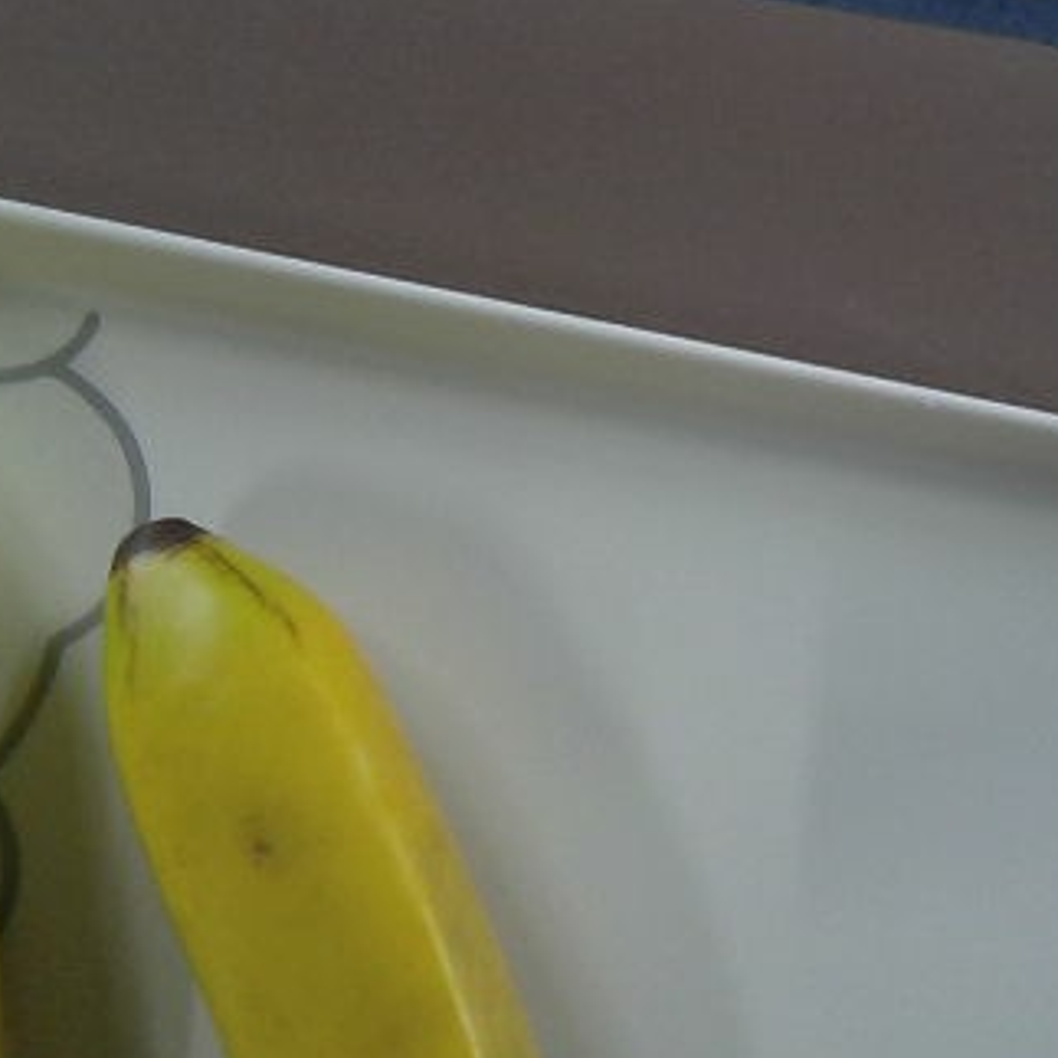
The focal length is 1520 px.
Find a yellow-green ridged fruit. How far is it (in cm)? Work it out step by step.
Location: (348, 964)
Opposite edges: (168, 909), (432, 803)
Size in pixels = √((432 - 168)² + (909 - 803)²) = 284 px
Actual size ≈ 3.3 cm
Distance = focal length × actual size / size in pixels = 1520 × 3.3 / 284 = 17.7 cm
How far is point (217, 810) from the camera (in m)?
0.182
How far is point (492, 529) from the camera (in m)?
0.227
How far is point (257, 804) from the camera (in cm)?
18.2
